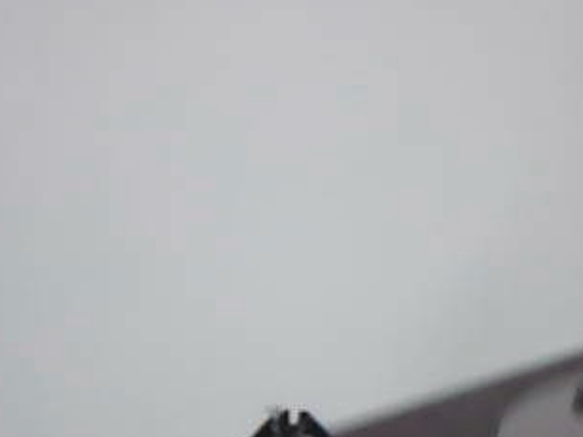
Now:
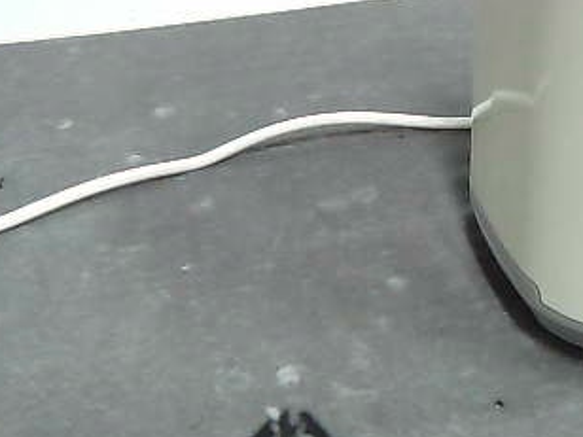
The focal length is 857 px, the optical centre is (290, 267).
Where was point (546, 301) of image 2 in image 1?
out of view
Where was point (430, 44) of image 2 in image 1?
out of view
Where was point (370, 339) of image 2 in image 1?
out of view
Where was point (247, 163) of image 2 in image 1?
out of view
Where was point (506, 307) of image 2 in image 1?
out of view
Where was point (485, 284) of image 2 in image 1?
out of view
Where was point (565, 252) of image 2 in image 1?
out of view
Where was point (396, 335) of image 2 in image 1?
out of view
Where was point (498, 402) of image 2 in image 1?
out of view
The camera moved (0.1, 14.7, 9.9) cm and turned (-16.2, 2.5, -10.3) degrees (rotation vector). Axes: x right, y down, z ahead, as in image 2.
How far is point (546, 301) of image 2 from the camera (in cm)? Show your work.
Match in image 1: out of view, so can't triangulate
Estimated depth ~ 31.4 cm
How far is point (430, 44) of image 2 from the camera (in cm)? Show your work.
Match in image 1: out of view, so can't triangulate
Estimated depth ~ 64.1 cm
